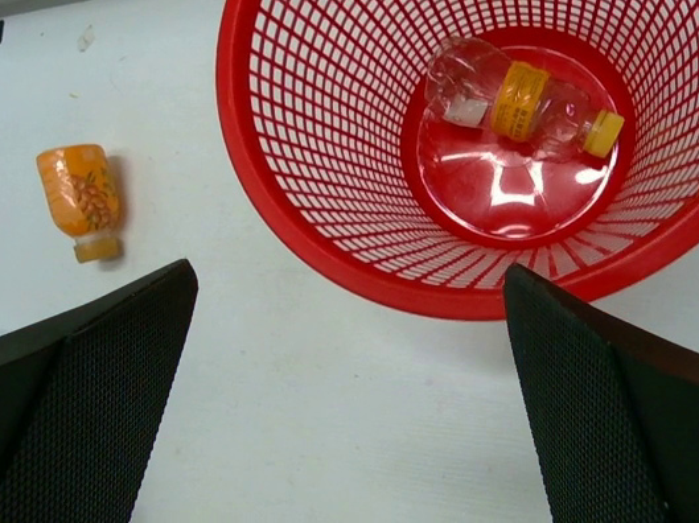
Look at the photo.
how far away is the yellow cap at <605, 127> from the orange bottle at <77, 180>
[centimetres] I get 48.0 centimetres.
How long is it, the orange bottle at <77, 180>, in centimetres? It comes to about 11.7 centimetres.
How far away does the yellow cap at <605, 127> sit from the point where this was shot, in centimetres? Roughly 36.1 centimetres.
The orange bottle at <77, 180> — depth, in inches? Around 20.0 inches.
